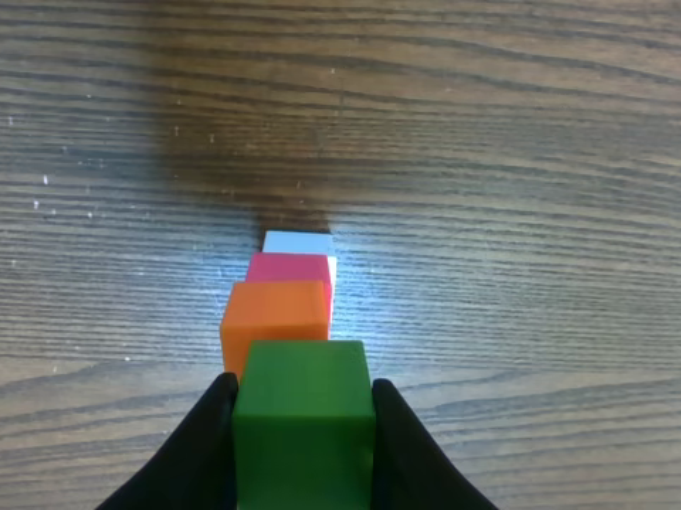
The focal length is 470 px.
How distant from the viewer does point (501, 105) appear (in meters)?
0.174

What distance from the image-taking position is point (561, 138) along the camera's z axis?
18.1 cm

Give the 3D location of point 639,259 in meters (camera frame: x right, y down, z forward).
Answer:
(0.123, 0.002, 0.201)

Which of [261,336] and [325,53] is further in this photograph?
[325,53]

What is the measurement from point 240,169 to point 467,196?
0.288ft

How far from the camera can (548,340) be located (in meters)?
0.210

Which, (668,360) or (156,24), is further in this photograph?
(668,360)

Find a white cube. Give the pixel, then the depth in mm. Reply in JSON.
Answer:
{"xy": [301, 241], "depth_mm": 178}

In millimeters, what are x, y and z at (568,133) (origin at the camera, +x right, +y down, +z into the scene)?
(84, -45, 180)

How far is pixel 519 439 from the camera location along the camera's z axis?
0.748ft

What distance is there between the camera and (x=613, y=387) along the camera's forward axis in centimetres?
22.2

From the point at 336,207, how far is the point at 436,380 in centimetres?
9.3

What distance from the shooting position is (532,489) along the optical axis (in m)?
0.240

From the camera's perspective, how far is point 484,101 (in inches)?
6.82

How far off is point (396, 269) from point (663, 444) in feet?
0.541

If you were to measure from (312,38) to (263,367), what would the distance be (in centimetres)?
11.9

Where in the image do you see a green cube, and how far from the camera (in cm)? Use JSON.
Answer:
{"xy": [302, 397], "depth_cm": 8.4}

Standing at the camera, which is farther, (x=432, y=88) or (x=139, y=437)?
(x=139, y=437)

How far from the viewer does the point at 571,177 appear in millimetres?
186

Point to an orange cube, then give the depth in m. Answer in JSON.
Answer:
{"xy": [274, 325], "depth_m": 0.111}
